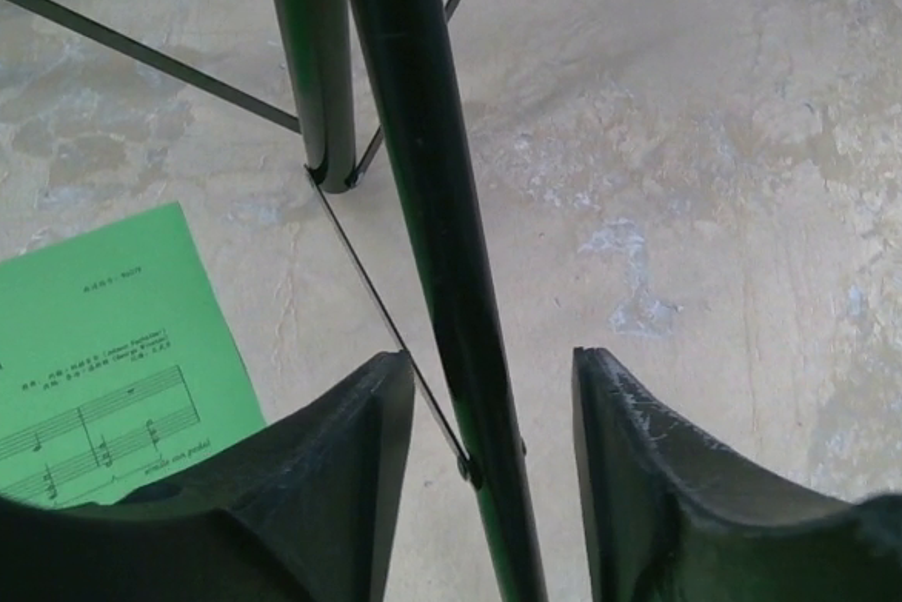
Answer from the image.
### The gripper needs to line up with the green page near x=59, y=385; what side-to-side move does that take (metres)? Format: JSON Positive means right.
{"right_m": -0.166}

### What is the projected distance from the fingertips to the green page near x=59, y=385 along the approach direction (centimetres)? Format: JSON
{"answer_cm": 4.6}

